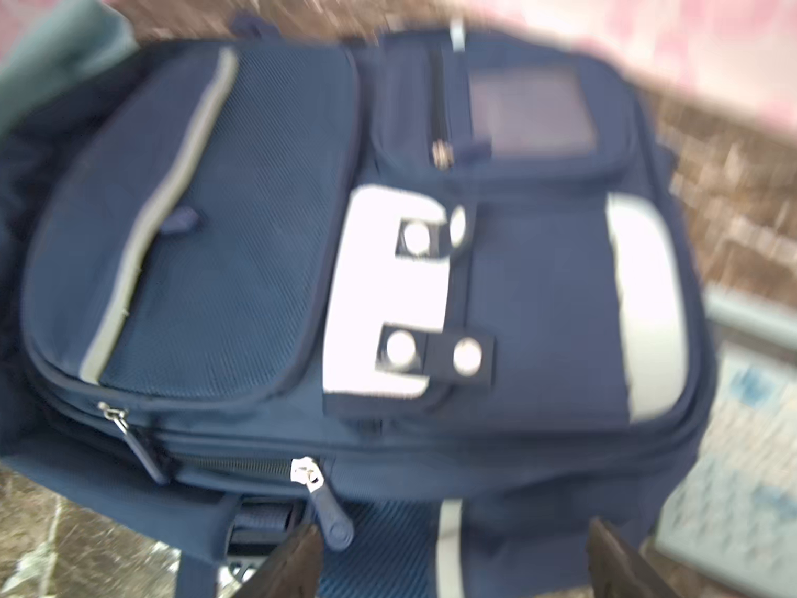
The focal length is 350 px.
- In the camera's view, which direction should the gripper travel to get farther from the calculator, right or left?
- Left
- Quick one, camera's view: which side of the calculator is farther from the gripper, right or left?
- Right
